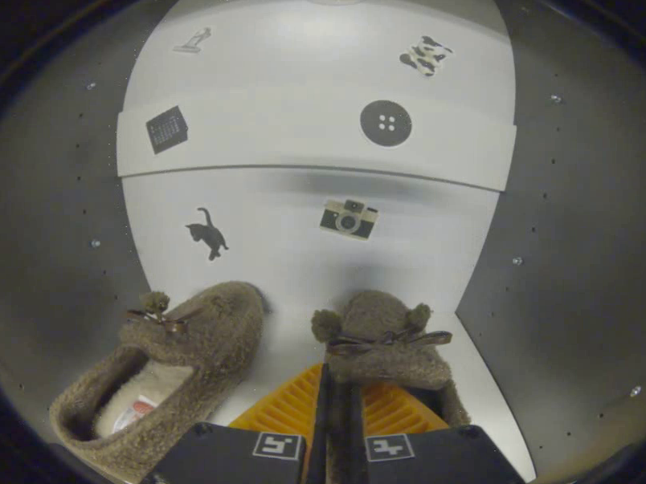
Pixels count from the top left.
Q1. Estimate depth: the button @ (386, 123). I need it in centimetres.
A1. About 16.9 centimetres

Q2. Distance of the cat @ (208, 233) from camera < 30 centimetres?
A2. Yes

Q3. How far away from the viewer does point (468, 319) sit, in centimetres?
A3. About 22.6 centimetres

Q4. Is point (434, 88) in front of point (258, 453), as seen from the camera?
A4. No

Q5. How far does the camera sit from point (231, 401), in centimetres?
A5. About 15.3 centimetres

